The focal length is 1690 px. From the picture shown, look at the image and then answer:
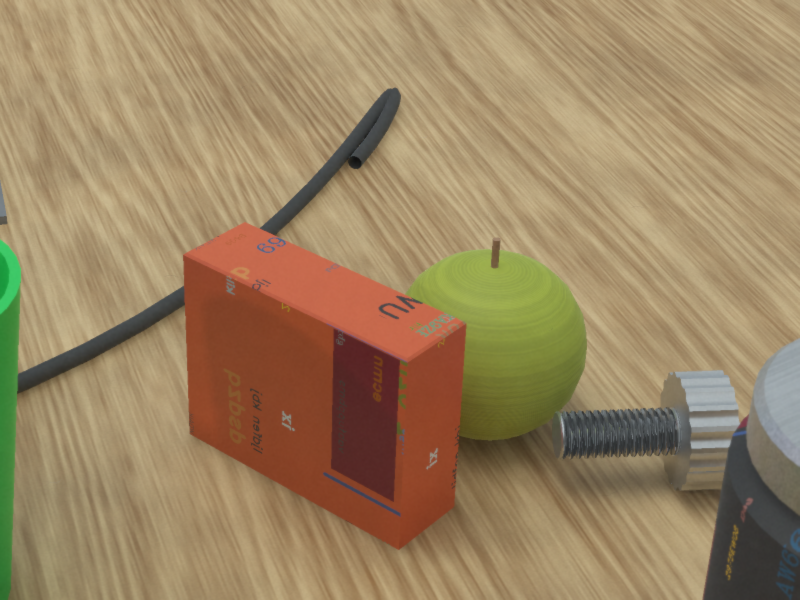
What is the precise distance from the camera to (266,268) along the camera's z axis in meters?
0.52

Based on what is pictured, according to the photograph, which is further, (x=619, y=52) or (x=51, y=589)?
(x=619, y=52)

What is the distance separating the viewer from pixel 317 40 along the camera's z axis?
0.85m

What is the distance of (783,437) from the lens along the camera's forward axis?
1.162 feet

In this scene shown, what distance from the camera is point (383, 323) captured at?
49.6 centimetres

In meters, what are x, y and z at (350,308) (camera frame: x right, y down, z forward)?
(-0.015, 0.003, 0.503)

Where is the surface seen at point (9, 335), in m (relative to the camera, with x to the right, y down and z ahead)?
(-0.101, 0.009, 0.439)

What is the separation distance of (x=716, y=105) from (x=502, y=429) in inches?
12.16

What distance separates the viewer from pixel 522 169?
2.417ft

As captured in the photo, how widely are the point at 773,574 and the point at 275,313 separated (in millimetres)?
198

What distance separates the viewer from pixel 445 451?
518mm

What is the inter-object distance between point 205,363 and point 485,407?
9.1 cm

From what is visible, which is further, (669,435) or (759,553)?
(669,435)

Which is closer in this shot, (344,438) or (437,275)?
(344,438)

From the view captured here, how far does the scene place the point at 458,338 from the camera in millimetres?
499

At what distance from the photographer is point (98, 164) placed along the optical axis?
72.6cm

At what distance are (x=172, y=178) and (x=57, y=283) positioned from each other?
0.308ft
